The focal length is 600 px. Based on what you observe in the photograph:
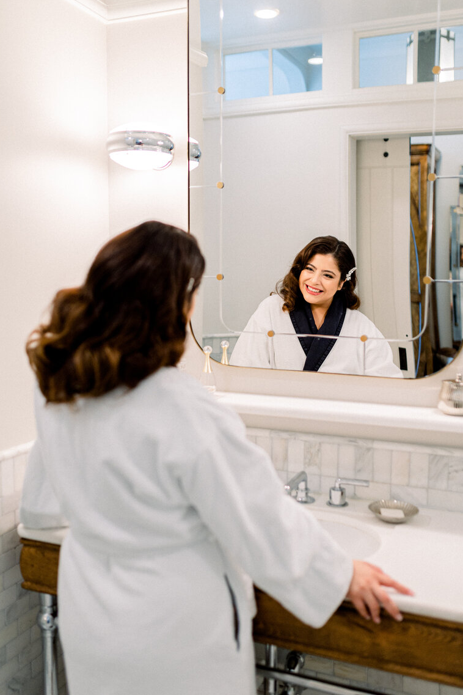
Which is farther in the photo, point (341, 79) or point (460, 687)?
point (341, 79)

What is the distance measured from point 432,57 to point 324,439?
98 centimetres

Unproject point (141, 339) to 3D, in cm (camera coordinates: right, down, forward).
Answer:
(-14, -1, 91)

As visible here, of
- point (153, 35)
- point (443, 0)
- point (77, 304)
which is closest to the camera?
point (77, 304)

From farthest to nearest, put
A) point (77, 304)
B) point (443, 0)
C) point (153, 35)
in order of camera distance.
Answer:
1. point (153, 35)
2. point (443, 0)
3. point (77, 304)

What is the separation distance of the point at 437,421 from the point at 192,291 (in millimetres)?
756

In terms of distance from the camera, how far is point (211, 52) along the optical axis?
1.67 metres

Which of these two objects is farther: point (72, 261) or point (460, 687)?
point (72, 261)

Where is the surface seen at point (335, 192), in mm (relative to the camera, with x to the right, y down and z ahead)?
(265, -394, 1537)

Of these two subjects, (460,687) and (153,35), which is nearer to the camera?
(460,687)

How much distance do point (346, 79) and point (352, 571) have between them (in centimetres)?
115

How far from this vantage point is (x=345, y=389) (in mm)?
1640

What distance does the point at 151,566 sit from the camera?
3.17 feet

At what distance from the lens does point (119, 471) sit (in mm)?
927

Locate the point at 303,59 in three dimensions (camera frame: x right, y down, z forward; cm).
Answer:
(18, -73, 154)

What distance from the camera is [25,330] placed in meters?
1.63

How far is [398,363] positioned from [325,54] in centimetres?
80

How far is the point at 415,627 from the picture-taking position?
1.10 metres

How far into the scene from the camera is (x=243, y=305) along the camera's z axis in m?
1.71

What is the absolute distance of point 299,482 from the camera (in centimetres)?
159

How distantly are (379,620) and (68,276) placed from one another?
49.6 inches

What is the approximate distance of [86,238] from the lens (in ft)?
6.11

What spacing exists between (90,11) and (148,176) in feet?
1.67
